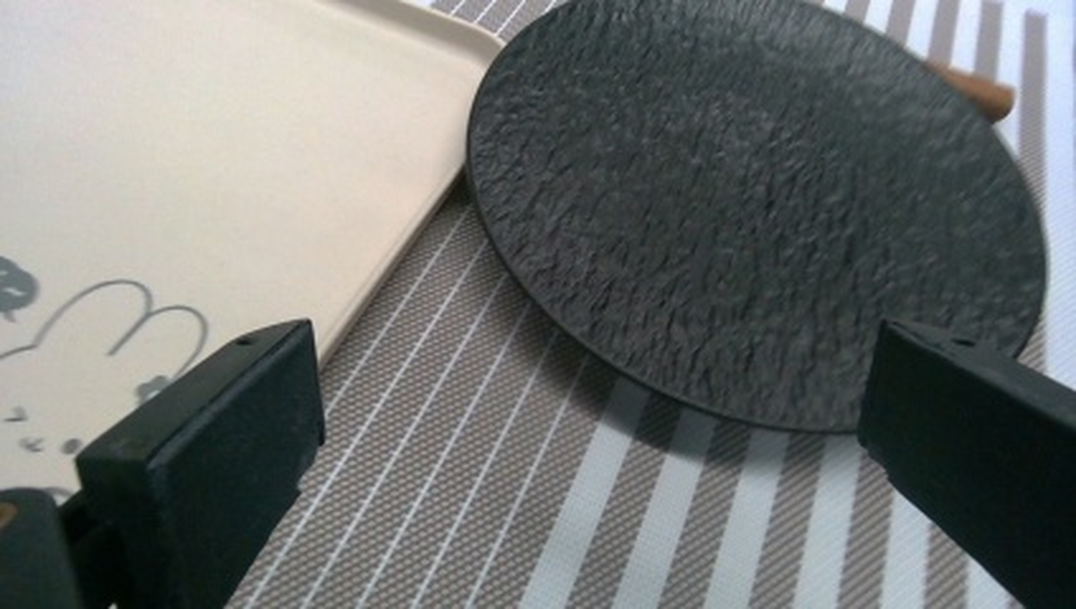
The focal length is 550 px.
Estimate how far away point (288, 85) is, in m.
0.23
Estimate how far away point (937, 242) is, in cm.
20.2
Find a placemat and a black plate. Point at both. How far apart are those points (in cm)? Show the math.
Placemat: pixel (513, 488), depth: about 16.2 cm
Black plate: pixel (749, 189), depth: about 21.3 cm
Offset across the image: about 13.3 cm
Depth offset = 21.3 - 16.2 = 5.1 cm
Straight-line distance = sqrt(offset across the image^2 + depth offset^2) = sqrt(13.3^2 + 5.1^2) = 14.2 cm
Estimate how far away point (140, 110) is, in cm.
21.8
